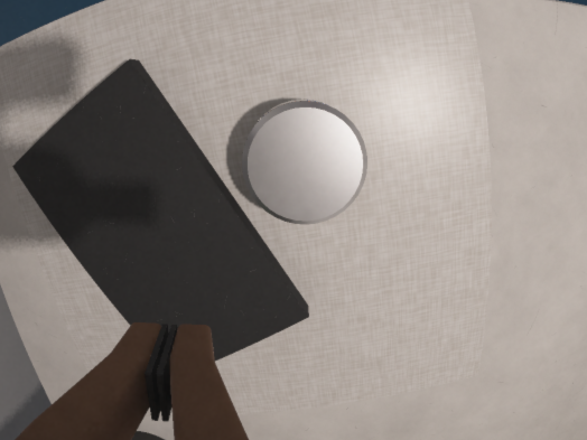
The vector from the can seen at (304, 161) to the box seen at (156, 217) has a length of 0.119m.
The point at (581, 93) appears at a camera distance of 0.275m.
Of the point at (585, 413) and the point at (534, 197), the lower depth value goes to the point at (534, 197).
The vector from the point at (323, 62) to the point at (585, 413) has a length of 0.578m.
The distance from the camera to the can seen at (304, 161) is 0.257m.
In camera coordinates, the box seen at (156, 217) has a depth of 0.283m.
